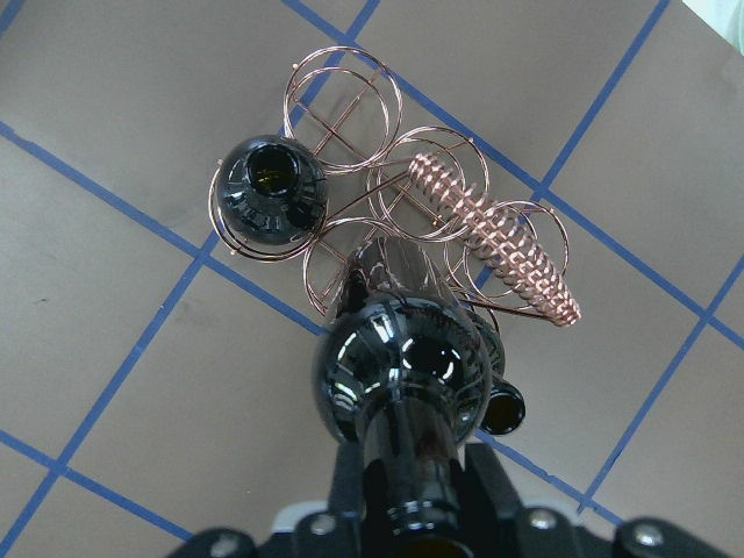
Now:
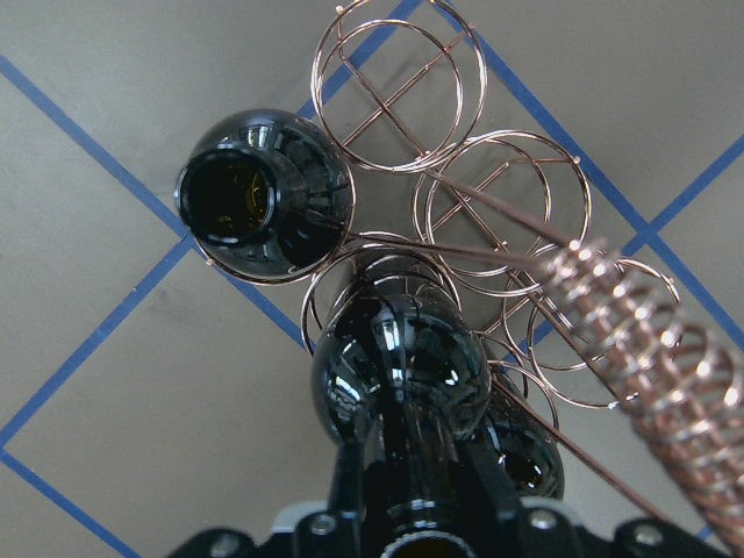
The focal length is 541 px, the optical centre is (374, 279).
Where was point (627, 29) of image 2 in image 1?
[492, 48]
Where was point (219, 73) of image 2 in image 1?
[203, 127]
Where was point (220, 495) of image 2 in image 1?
[258, 466]
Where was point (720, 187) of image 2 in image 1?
[584, 147]
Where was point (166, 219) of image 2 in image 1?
[180, 245]
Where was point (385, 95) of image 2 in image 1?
[331, 123]
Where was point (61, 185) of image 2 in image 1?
[90, 234]
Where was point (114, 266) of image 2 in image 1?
[143, 291]
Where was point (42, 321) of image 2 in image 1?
[88, 347]
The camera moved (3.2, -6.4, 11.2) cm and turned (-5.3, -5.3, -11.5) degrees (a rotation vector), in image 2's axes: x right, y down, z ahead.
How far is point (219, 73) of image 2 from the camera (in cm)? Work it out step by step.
In image 1: (203, 127)
Lens distortion: small
Corrected for the turn = (203, 127) rotated by (5.3, 5.3, 11.5) degrees = (290, 49)
Shift in x = 290 - 219 = 71 px
Pixels from centre = 290 - 374 = -84 px
Depth = (focal length × move right - pixels from centre × move ahead) / shift = (541 × 3.2 - (-84) × 11.2) / 71 = (1731.2 - (-940.8)) / 71 = 2672 / 71 = 37.6 cm
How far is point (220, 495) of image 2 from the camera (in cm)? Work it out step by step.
In image 1: (258, 466)
Lens distortion: small
Corrected for the turn = (258, 466) rotated by (5.3, 5.3, 11.5) degrees = (283, 389)
Shift in y = 389 - 495 = -106 px
Pixels from centre = 389 - 279 = 110 px
Depth = (focal length × move down - pixels from centre × move ahead) / shift = (541 × (-6.4) - 110 × 11.2) / (-106) = (-3462.4 - 1232) / (-106) = -4694.4 / (-106) = 44.3 cm
